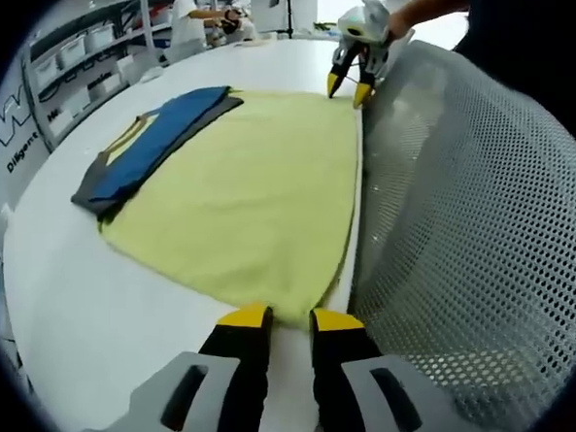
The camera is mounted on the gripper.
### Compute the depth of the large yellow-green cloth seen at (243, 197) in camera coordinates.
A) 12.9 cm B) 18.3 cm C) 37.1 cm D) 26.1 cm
B) 18.3 cm

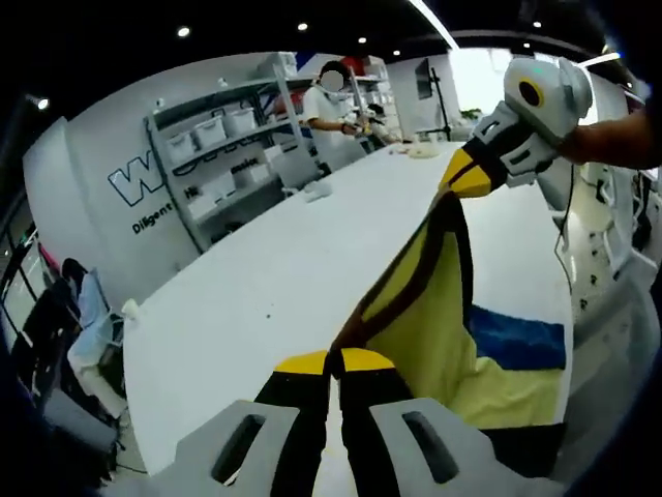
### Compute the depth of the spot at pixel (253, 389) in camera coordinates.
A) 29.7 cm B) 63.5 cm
A) 29.7 cm

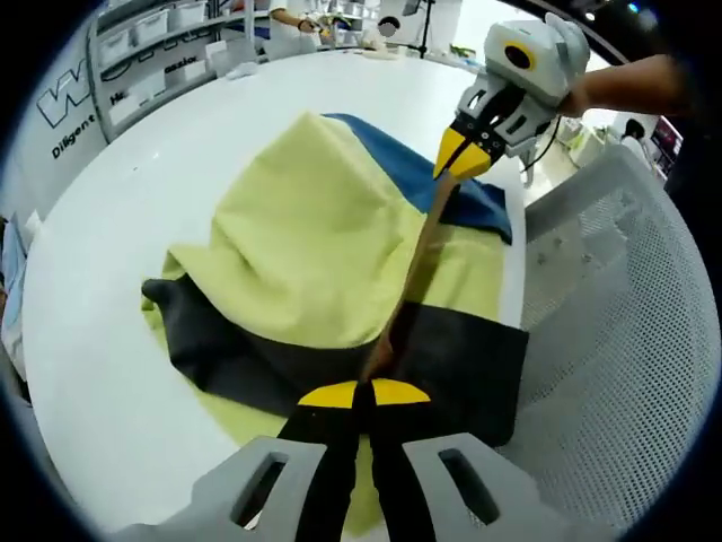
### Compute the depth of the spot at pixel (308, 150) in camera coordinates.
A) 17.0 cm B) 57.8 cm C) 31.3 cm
A) 17.0 cm

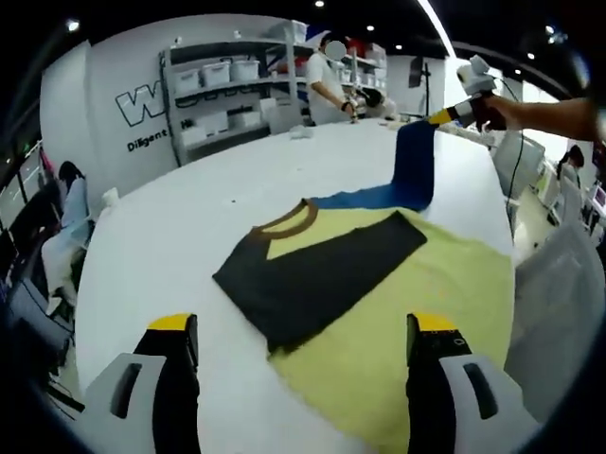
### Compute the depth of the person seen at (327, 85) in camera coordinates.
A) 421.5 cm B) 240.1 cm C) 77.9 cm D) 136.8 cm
D) 136.8 cm

